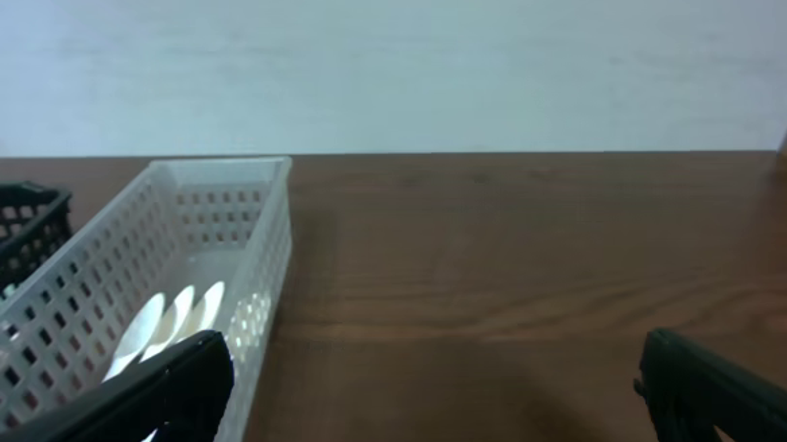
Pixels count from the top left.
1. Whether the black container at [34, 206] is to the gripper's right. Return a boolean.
False
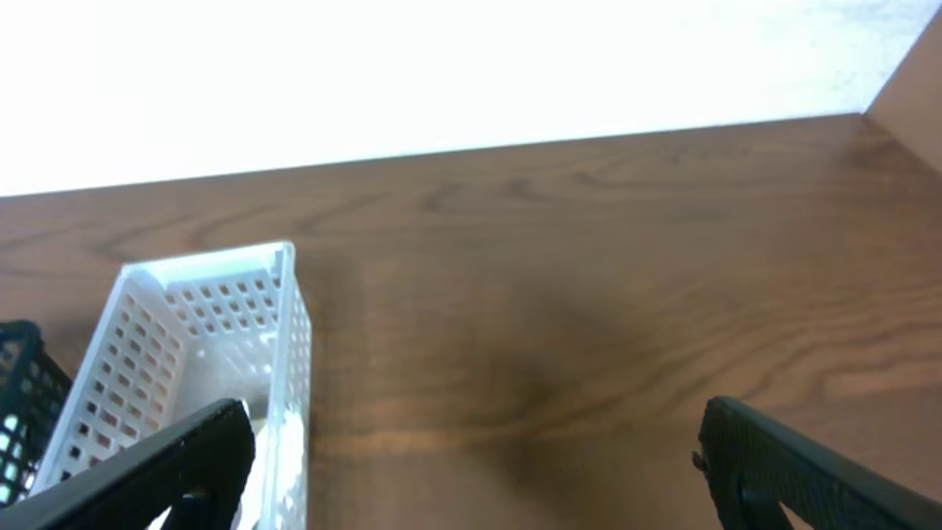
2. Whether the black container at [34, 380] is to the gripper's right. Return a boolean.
False
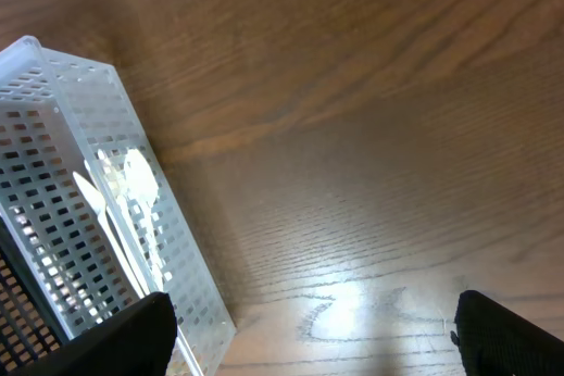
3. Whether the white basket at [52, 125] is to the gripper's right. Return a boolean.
False
